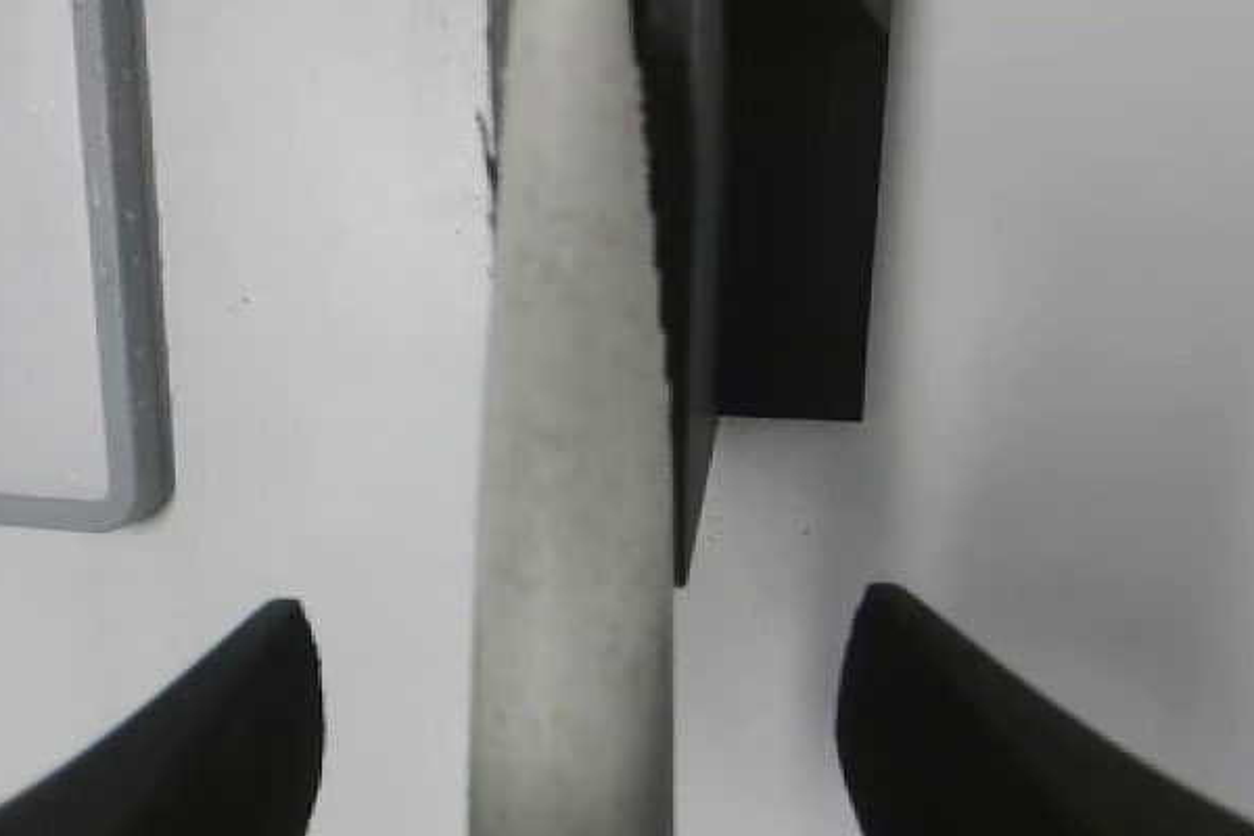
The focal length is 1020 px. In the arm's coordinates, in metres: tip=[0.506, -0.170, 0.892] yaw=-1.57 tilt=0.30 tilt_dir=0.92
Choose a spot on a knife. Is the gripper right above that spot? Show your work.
Knife: at (565, 630)
Going straight down, the gripper lands at: (583, 676)
Error right in the picture ~ 0.006 m
Error up in the picture ~ 0.020 m
Picture right, in the arm's axes = (cos(yaw), sin(yaw)) = (cos(-1.57), sin(-1.57)) = (0.001, -1.000)
Picture up, in the arm's axes = (-sin(yaw), cos(yaw)) = (1.000, 0.001)
Move = error right * picture right + error up * picture up = 0.006 * (0.001, -1.000) + 0.020 * (1.000, 0.001) = (0.020, -0.006) m
Target = tip + move = (0.506, -0.170) + (0.020, -0.006) = (0.526, -0.176) m
Length of the move = sqrt(0.020**2 + (-0.006)**2) = 0.021 m
Lined up (within 0.02 m)? 0.021 >= 0.02, so no
